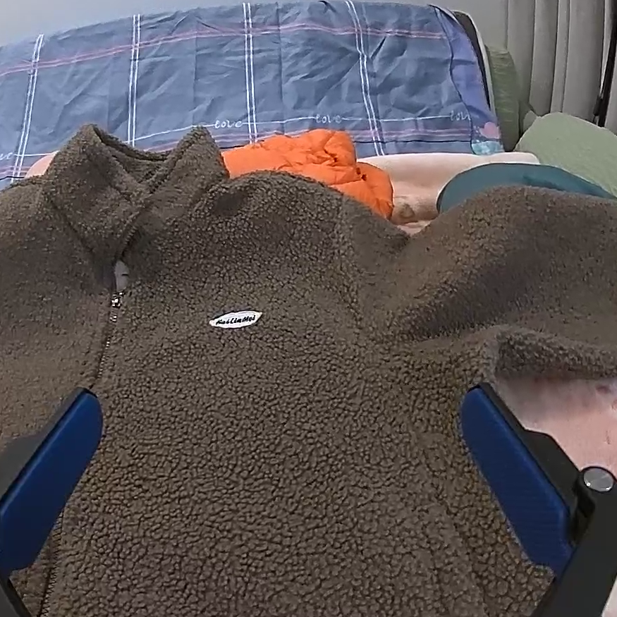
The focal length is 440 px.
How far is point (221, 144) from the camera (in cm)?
101.0
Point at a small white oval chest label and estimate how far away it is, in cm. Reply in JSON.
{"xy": [237, 320], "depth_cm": 34.1}
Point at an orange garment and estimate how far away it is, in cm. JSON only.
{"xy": [325, 159], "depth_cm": 49.3}
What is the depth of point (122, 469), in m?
0.227
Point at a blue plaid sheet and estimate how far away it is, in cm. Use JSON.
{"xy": [221, 82], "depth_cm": 102.7}
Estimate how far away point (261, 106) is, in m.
1.029
